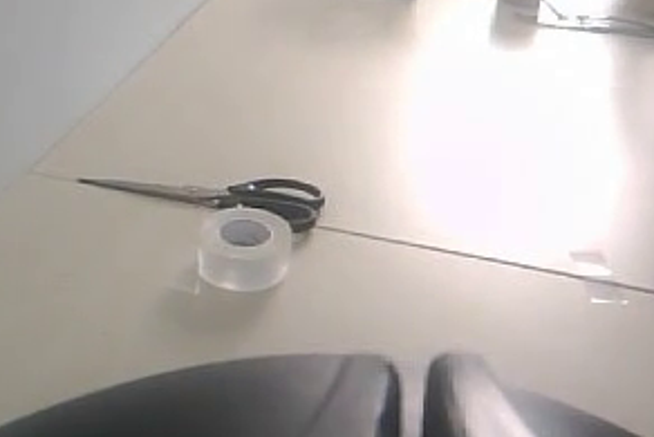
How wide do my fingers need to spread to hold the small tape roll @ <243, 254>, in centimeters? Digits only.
6.4
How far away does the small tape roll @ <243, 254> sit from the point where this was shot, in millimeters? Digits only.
779
